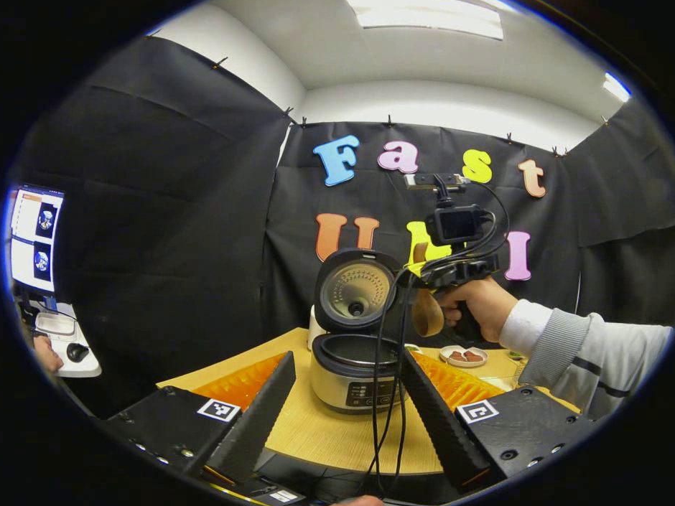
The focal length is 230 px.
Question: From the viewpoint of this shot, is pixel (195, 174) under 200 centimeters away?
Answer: yep

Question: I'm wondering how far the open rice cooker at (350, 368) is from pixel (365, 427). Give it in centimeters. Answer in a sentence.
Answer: As the crow flies, pixel (365, 427) to the open rice cooker at (350, 368) is 15.6 centimeters.

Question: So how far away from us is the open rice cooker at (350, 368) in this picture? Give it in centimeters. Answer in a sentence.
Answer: Measured from the camera, the open rice cooker at (350, 368) is 36.5 centimeters away.

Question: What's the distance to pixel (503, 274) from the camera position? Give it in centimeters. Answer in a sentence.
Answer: Along the camera's viewing axis, pixel (503, 274) is 97.7 centimeters out.

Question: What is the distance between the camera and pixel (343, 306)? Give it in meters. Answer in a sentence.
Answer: From the lens, pixel (343, 306) is about 0.564 meters away.

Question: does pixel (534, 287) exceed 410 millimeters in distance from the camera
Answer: yep

